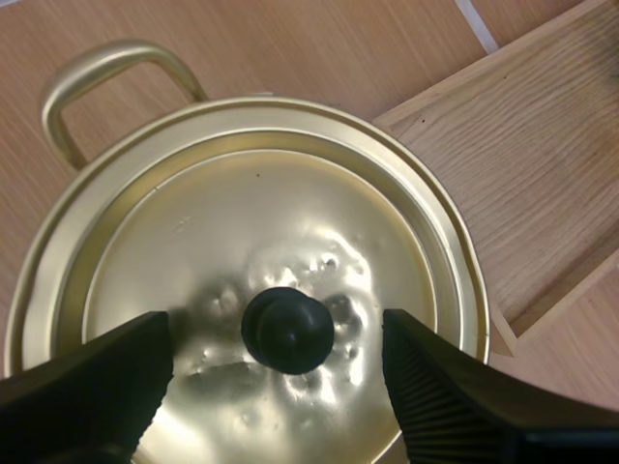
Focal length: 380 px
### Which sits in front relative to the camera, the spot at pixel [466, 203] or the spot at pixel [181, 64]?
the spot at pixel [181, 64]

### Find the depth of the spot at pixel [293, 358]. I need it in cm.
~11.0 centimetres

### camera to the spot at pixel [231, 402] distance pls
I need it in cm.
~13.0 centimetres

